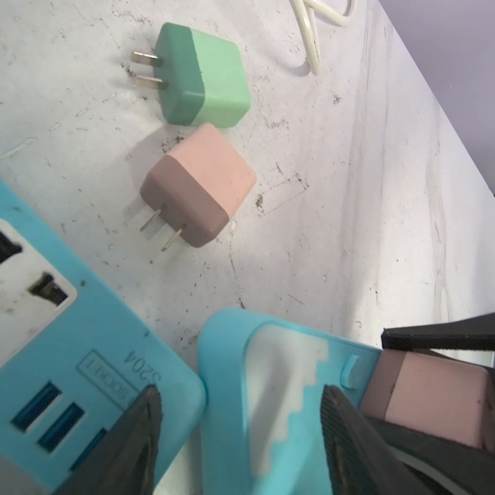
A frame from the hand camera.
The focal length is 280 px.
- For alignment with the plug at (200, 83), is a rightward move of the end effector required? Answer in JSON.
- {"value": false}
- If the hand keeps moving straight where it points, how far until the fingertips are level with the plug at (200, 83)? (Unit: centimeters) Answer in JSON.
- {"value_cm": 10.1}
